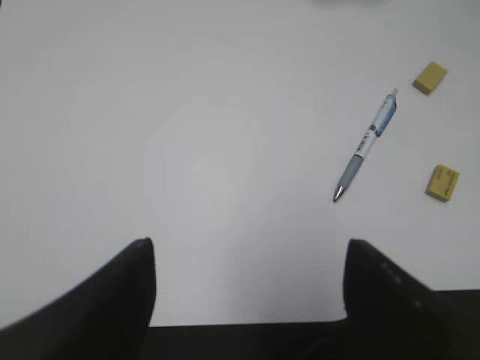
### Would a rightward sideways sweep of the gripper, in the camera's view, be the direction that could clip the eraser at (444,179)?
Yes

### If the wrist turned the camera toward the eraser, would it be turning right or left?
Right

